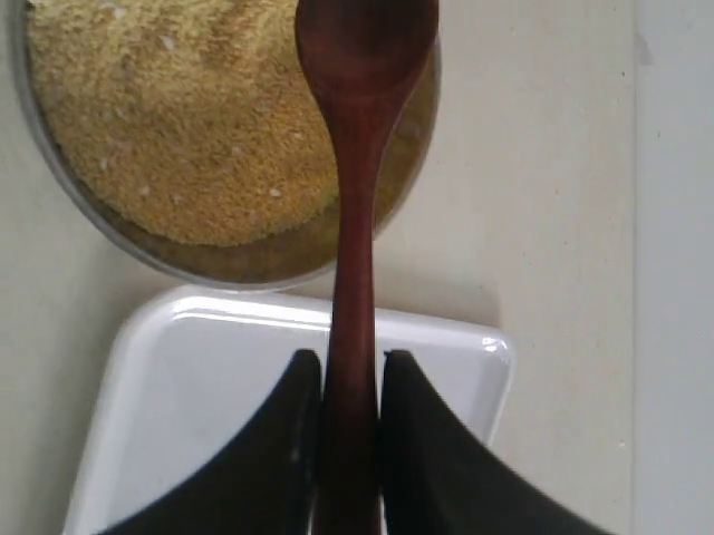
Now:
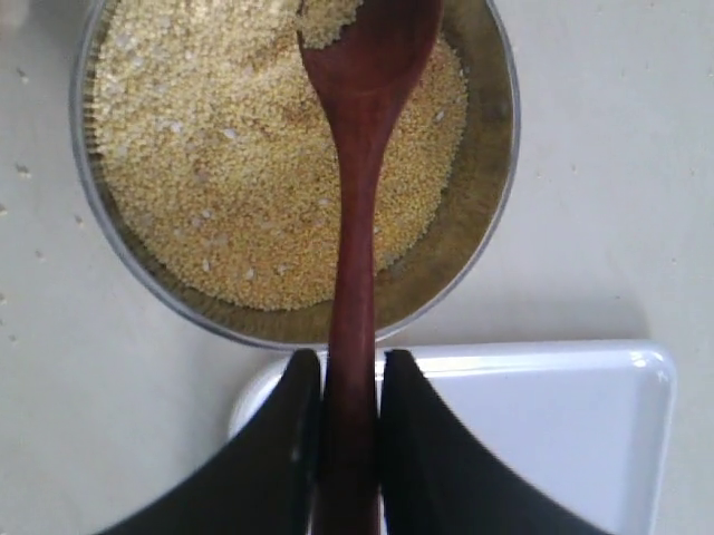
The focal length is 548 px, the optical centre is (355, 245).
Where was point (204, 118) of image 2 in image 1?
[148, 18]
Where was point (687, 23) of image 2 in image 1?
[576, 67]
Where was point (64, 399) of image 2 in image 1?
out of view
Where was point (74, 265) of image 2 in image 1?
out of view
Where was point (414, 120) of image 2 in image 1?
hidden
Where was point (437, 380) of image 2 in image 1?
[311, 338]
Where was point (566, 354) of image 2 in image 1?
[426, 334]
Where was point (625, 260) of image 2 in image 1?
[488, 260]
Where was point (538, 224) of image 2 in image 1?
[426, 212]
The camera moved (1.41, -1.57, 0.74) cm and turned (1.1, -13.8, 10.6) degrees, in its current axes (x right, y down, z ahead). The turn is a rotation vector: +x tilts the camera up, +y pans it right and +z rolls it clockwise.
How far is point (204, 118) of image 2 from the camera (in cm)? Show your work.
Match in image 1: (148, 18)
Lens distortion: small
Without the rotation = (148, 18) rotated by (-1.1, 13.8, -10.6) degrees = (255, 72)
Parallax in x = 255 - 204 = 51 px
Pixels from centre = 255 - 355 = -100 px
Depth = (focal length * move right - pixels from centre * move ahead) / parallax = (548 * 1.41 - (-100) * 0.74) / 51 = (772.68 - (-74)) / 51 = 846.68 / 51 = 16.6 cm
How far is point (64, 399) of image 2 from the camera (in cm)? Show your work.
Match in image 1: out of view, so can't triangulate
Depth ~ 20.1 cm
